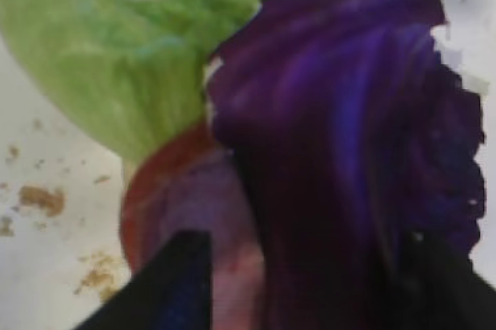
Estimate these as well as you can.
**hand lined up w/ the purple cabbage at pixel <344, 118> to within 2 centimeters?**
no

